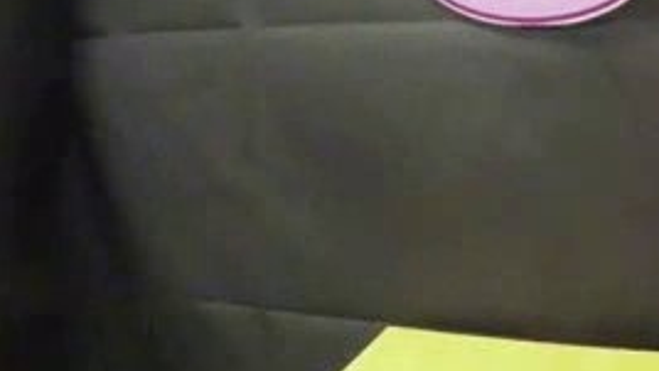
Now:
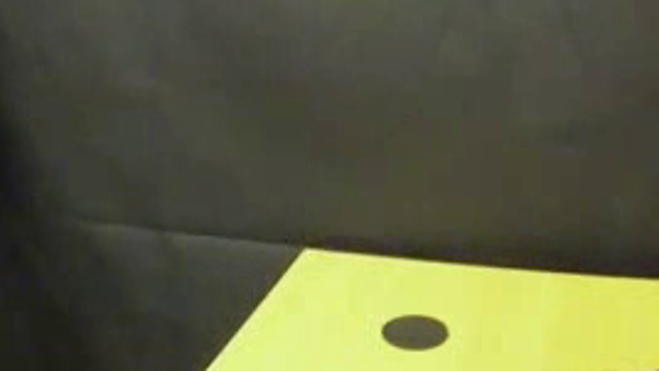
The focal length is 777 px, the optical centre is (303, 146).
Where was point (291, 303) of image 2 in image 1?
out of view
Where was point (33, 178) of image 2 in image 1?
[152, 259]
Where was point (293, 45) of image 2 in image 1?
[373, 137]
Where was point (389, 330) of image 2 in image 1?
out of view
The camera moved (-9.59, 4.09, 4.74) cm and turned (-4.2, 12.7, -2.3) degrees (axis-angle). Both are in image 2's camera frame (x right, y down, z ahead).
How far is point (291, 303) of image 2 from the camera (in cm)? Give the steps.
Match in image 1: out of view, so can't triangulate
Depth by eye ≈ 60.8 cm
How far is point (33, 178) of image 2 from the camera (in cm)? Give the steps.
Match in image 1: (152, 259)
Lens distortion: too large to triangulate
Depth by eye ≈ 87.7 cm
